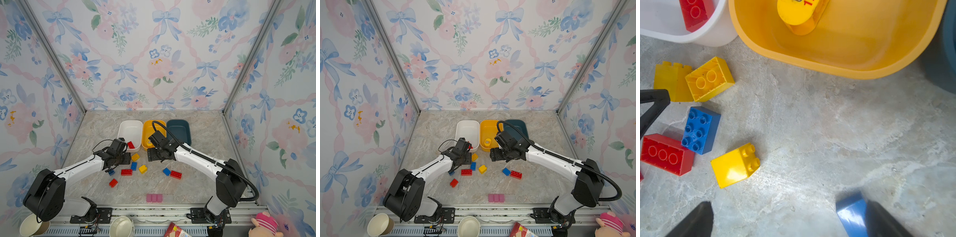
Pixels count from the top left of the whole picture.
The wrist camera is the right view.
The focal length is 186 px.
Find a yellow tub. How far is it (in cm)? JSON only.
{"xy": [839, 70], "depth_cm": 14.1}
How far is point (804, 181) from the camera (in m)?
0.218
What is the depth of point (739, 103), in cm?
23.3
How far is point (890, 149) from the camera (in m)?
0.196
